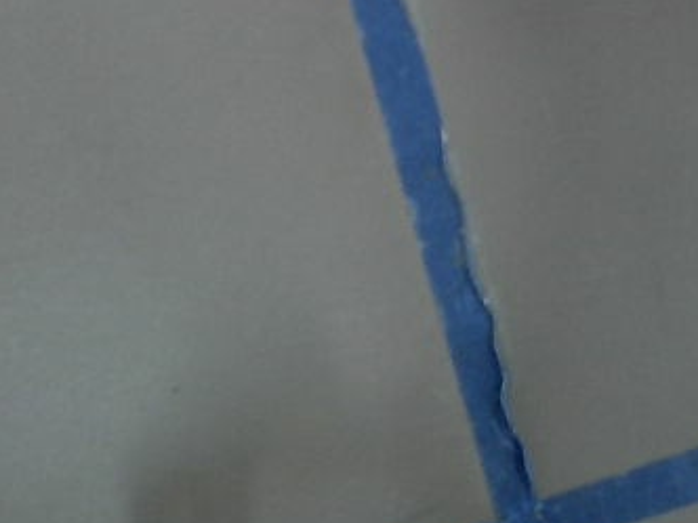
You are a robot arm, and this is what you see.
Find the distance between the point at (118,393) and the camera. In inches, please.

6.7

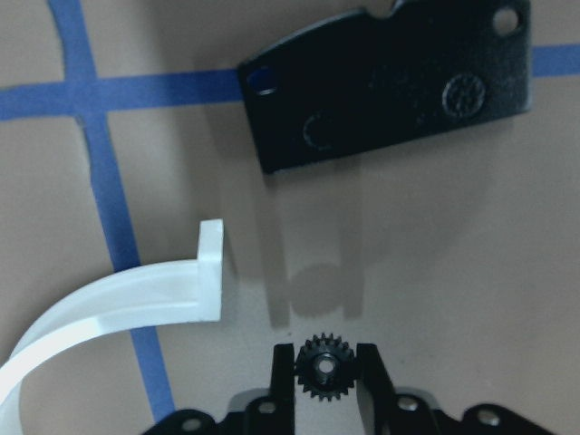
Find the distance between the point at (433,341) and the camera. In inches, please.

7.2

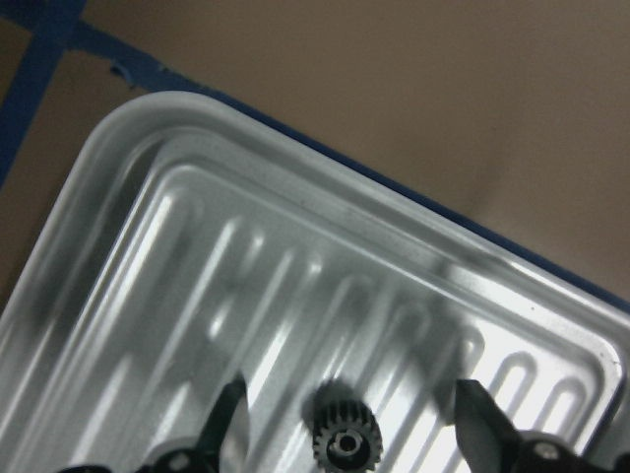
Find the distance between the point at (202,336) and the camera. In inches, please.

5.8

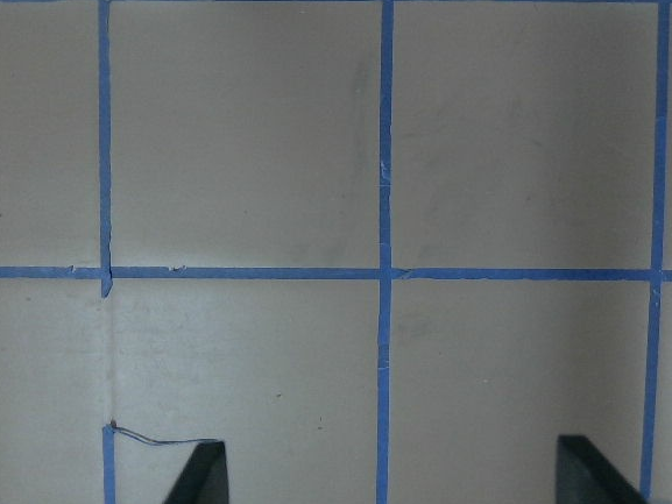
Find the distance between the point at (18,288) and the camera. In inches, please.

19.0

